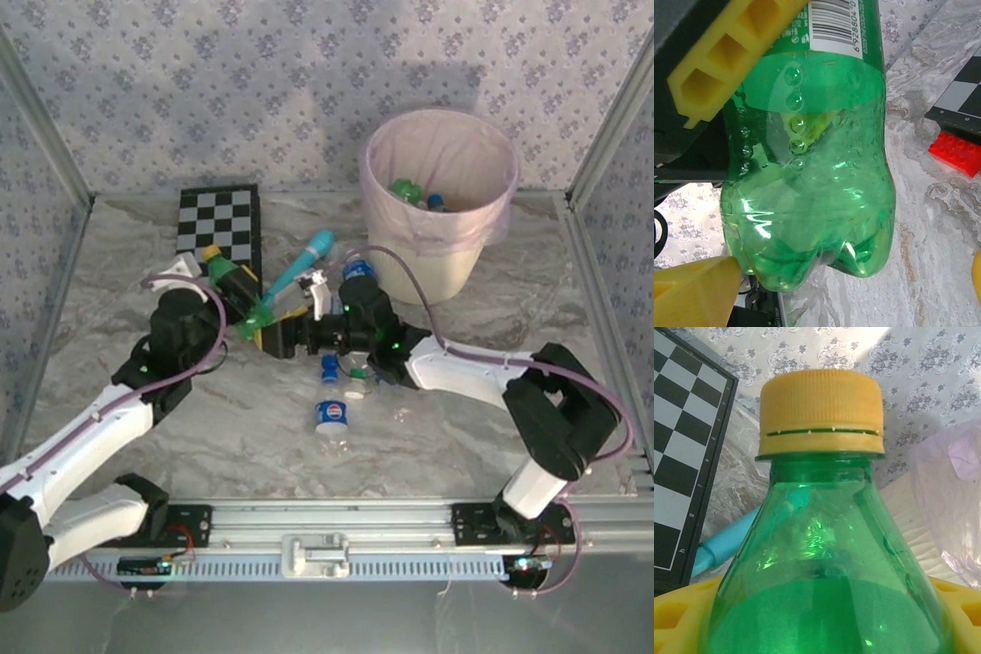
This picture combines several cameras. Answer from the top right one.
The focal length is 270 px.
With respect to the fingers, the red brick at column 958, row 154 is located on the right.
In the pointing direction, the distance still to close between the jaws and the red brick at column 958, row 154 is 0.203 meters.
